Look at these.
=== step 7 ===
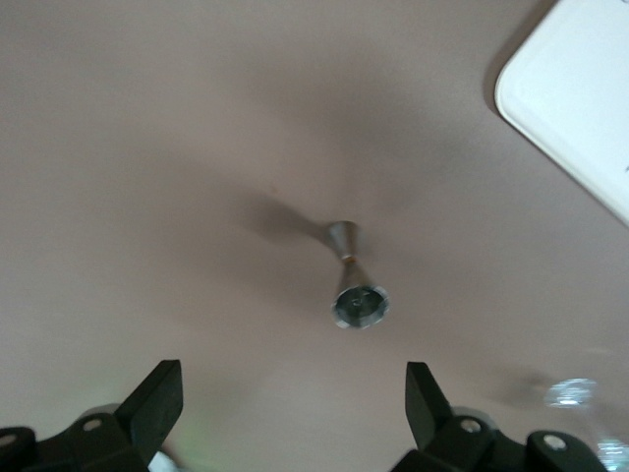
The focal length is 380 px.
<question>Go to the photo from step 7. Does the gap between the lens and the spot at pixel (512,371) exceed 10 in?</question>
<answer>yes</answer>
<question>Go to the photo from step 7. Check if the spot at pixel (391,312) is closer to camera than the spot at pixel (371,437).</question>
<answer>yes</answer>
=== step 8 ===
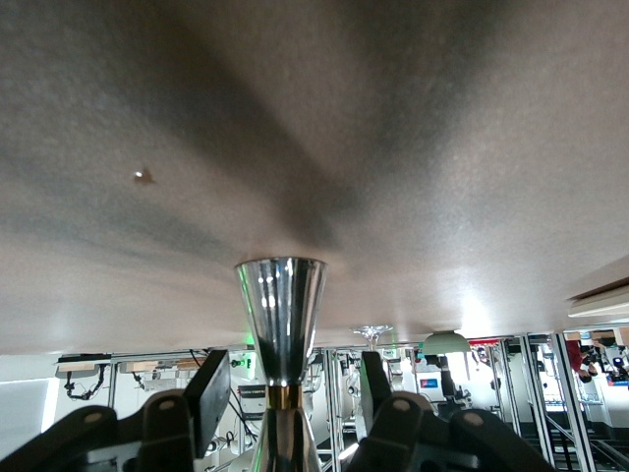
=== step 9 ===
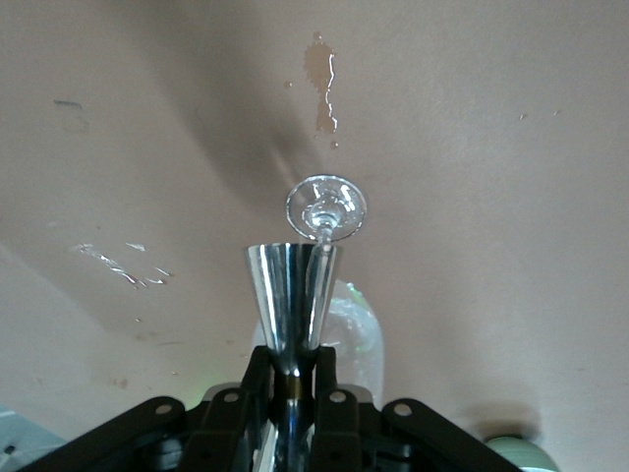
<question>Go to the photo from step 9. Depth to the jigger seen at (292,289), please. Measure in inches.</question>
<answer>about 6 in</answer>
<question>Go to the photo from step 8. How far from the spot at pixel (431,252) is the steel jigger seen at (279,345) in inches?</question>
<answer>about 3 in</answer>
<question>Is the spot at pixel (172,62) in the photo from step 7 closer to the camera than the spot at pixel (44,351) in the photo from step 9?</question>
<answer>yes</answer>
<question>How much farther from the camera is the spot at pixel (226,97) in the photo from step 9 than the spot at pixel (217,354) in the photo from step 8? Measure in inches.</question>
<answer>5 in</answer>
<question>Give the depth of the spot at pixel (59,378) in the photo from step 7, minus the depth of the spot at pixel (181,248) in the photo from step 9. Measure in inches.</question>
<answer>5 in</answer>
